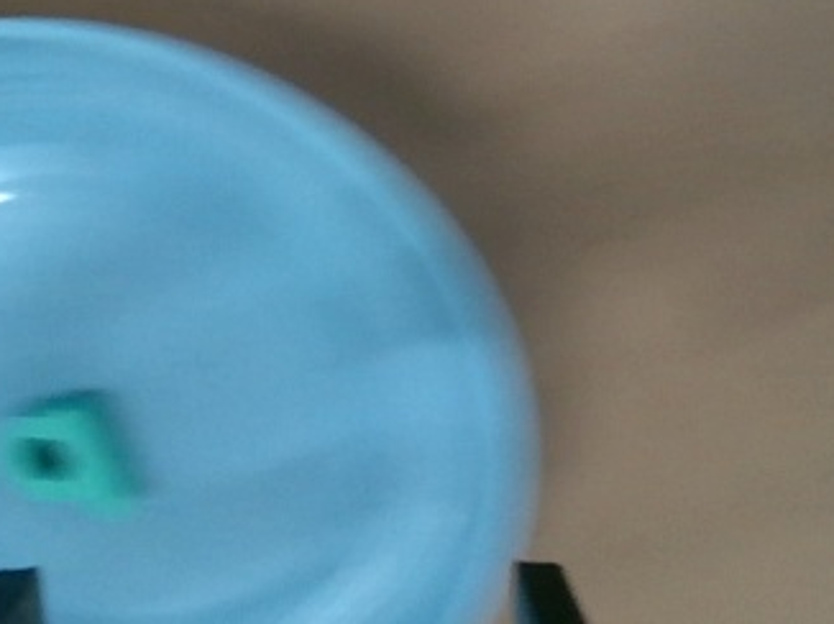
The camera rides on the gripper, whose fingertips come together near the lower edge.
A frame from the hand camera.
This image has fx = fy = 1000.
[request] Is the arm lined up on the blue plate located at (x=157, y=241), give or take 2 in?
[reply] no
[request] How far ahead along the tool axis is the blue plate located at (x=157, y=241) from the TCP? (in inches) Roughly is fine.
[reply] 2 in
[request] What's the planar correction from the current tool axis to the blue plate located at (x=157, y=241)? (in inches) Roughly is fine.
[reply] left 1 in and up 2 in
